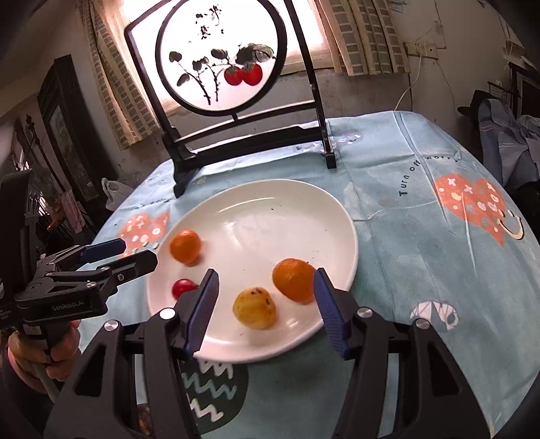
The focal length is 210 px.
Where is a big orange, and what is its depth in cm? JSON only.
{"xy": [291, 275], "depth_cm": 16.9}
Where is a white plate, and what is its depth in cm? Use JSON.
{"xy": [252, 226], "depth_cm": 29.1}
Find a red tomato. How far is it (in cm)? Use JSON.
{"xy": [182, 285], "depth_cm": 20.9}
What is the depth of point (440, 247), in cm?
16.3
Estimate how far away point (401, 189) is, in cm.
24.6
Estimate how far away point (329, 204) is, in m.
0.24
